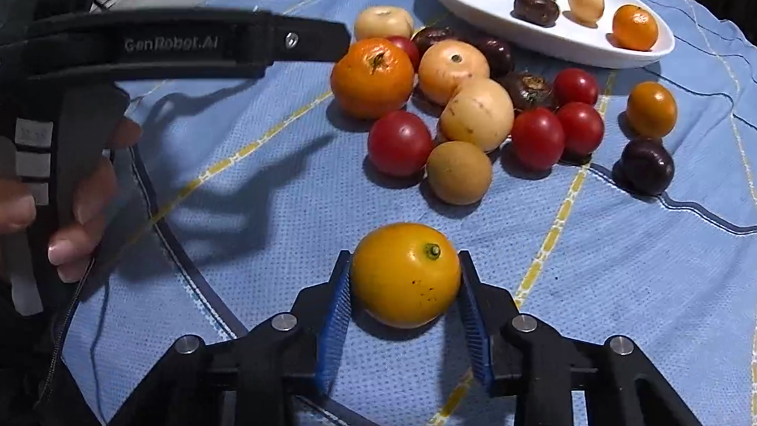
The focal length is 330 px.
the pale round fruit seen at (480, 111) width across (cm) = 3.1
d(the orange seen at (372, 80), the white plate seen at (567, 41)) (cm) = 13.0
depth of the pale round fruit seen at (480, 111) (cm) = 14.2
